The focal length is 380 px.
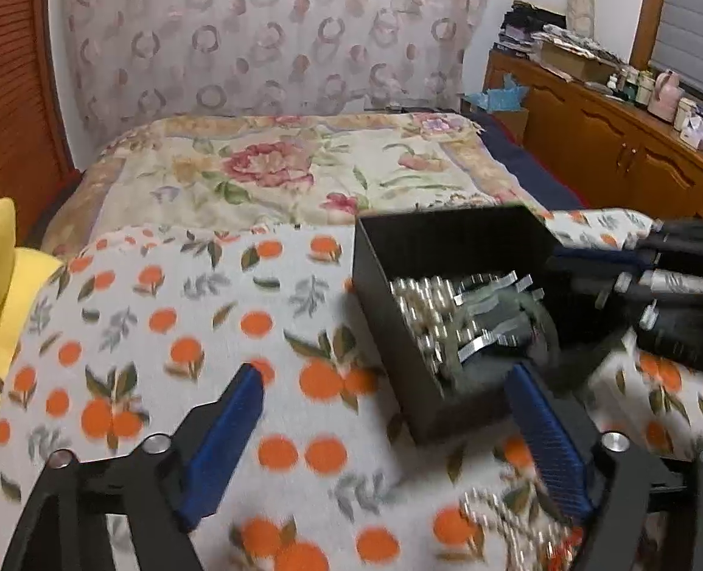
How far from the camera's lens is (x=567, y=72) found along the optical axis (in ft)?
4.430

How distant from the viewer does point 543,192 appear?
0.964m

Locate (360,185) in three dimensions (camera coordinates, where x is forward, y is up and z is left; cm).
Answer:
(93.1, 25.4, -2.1)

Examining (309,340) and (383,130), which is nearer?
(309,340)

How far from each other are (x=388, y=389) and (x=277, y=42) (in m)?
1.931

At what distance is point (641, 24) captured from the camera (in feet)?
3.631

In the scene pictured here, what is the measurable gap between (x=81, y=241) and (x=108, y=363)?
0.624 metres

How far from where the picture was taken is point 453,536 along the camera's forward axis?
143 mm

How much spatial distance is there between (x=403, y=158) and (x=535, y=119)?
106.9 centimetres

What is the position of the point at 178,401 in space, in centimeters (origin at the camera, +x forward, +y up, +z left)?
(18.9, -6.6, 9.9)

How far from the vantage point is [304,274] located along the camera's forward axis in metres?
0.268

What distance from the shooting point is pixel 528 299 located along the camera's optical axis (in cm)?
20.8

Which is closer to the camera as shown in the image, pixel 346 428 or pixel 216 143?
pixel 346 428

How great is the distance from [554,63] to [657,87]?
54.4cm

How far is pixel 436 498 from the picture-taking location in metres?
0.159

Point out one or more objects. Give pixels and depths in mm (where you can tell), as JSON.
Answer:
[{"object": "orange-print cloth", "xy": [156, 305], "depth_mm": 238}, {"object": "wooden cabinet", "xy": [619, 141], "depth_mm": 1162}, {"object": "black open box", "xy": [436, 245], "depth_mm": 248}, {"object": "beaded chain", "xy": [515, 537]}, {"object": "floral bedspread", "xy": [290, 165], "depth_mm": 988}]

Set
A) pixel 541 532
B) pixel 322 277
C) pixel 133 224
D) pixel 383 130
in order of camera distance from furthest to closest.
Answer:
1. pixel 383 130
2. pixel 133 224
3. pixel 322 277
4. pixel 541 532

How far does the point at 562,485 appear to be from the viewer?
67 mm
